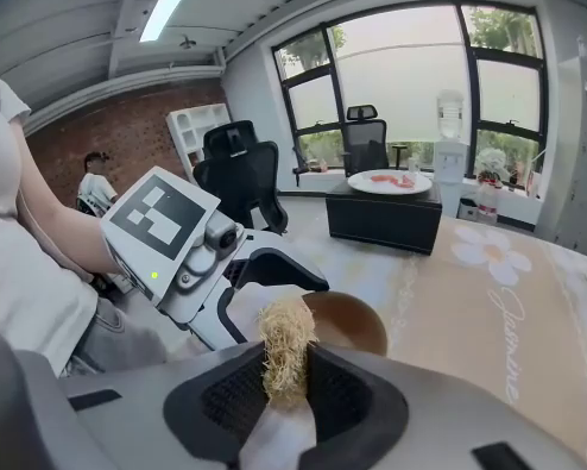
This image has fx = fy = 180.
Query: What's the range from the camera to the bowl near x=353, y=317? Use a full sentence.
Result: The bowl near x=353, y=317 appears at a camera distance of 174 millimetres.
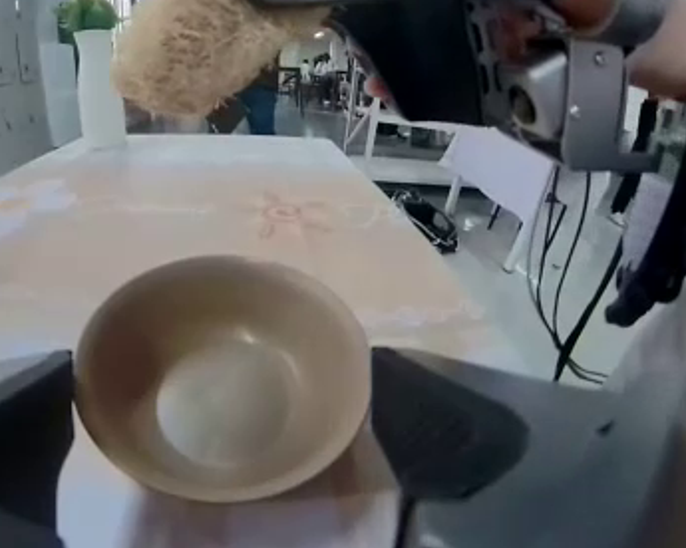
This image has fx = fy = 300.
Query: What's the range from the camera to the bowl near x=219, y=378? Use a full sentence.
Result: The bowl near x=219, y=378 appears at a camera distance of 138 millimetres.
